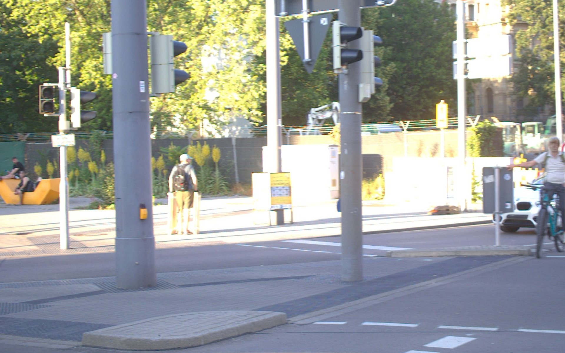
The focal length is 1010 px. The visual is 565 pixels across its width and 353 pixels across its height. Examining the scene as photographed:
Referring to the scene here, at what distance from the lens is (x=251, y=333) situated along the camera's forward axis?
870cm

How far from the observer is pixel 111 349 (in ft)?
26.9

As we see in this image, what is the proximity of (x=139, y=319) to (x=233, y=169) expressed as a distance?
2953 cm

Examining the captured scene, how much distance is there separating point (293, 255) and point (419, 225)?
7.25m

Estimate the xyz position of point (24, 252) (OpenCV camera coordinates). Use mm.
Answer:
(-5075, 1563, 19952)

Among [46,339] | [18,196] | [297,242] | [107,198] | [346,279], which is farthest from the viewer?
[18,196]

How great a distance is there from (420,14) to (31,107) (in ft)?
94.5

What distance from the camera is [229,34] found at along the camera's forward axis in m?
52.0

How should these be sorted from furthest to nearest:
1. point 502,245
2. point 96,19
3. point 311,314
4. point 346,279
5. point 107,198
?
point 96,19 → point 107,198 → point 502,245 → point 346,279 → point 311,314

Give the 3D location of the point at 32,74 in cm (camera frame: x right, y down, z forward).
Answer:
(-1596, -627, 6481)

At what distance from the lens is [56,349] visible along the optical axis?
27.8 feet

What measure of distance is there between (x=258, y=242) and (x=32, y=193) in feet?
59.1

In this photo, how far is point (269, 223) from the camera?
2528 cm

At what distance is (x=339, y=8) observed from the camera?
1307cm

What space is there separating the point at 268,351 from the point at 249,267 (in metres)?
7.14

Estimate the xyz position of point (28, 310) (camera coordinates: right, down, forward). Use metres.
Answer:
(-2.75, 1.49, 10.99)

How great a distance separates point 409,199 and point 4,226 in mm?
12871

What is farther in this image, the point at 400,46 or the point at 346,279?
the point at 400,46

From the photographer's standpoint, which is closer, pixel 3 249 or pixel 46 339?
pixel 46 339

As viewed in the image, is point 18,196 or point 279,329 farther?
point 18,196

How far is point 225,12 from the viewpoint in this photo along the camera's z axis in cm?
5497

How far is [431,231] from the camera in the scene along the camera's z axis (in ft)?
74.5

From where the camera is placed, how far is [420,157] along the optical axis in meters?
32.6
